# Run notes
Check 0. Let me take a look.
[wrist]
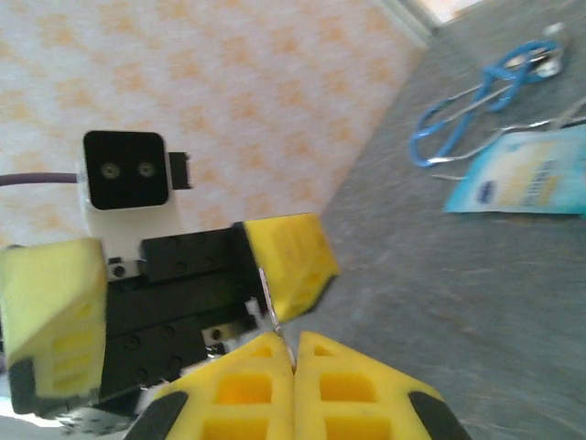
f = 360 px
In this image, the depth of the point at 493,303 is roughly 287 millimeters.
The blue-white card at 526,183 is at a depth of 299 millimeters.
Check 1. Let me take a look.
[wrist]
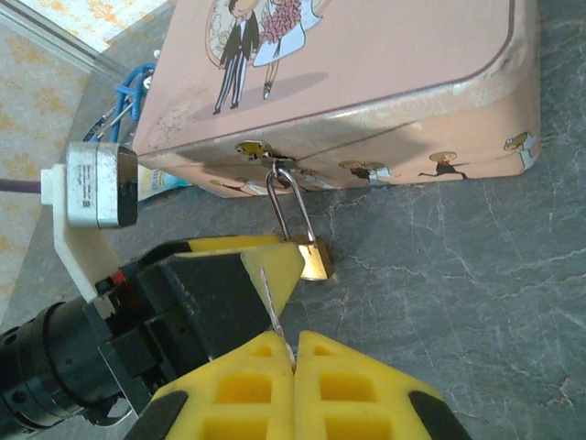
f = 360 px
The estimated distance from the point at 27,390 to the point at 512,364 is 221 millimeters.
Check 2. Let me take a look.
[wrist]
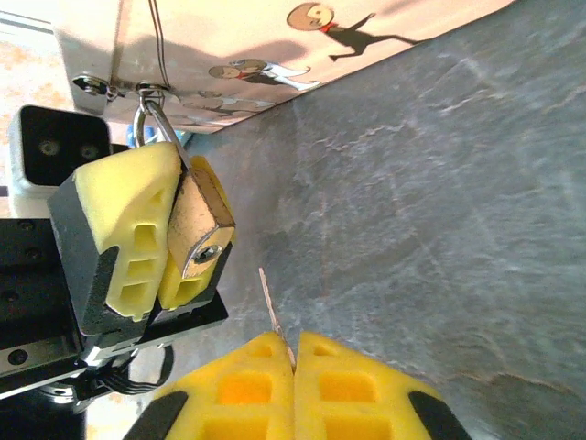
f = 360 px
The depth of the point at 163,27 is 91 millimeters.
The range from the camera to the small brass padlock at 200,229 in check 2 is 116 millimeters.
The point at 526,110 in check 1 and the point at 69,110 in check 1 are 818 millimeters apart.
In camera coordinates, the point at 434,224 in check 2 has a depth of 92 millimeters.
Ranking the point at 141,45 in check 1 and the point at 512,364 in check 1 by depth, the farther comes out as the point at 141,45 in check 1.
